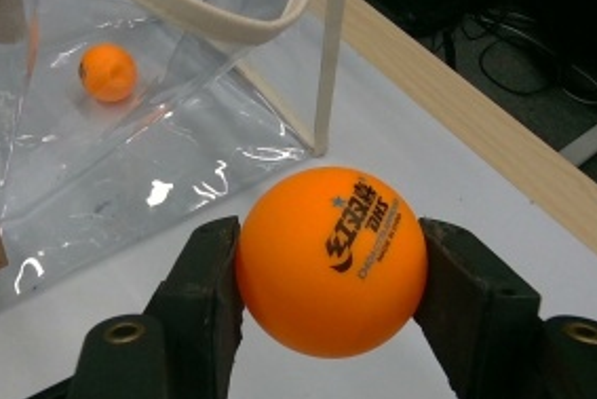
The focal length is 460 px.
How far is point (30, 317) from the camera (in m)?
0.250
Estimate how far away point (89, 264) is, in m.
0.272
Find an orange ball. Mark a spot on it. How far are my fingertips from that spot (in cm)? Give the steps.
Where the fingertips would meet: at (326, 254), depth ~ 11.2 cm
Orange ball: at (108, 74), depth ~ 31.8 cm
Forward = object depth - fingertip depth = 31.8 - 11.2 = 20.6 cm
Right of the fingertips ~ -13.5 cm
Down from the fingertips ~ -11.3 cm
Total distance = sqrt(forward**2 + right**2 + down**2) = sqrt(20.6**2 + (-13.5)**2 + (-11.3)**2) = 27.1 cm
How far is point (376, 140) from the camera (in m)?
0.364
